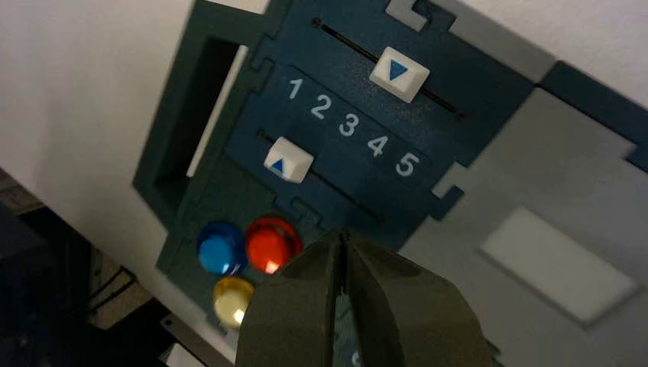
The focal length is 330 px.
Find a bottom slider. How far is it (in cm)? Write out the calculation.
Position in the image: (289, 160)
Endpoints: (269, 149), (307, 173)
Span in the image = sqrt((307 - 269)^2 + (173 - 149)^2) = 45 px
Real span: about 2.1 cm
Distance from the camera = focal length * real span / span in the image = 330 * 2.1 / 45 = 15.4 cm
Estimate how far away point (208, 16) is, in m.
0.155
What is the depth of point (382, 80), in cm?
12.0
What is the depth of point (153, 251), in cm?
33.8
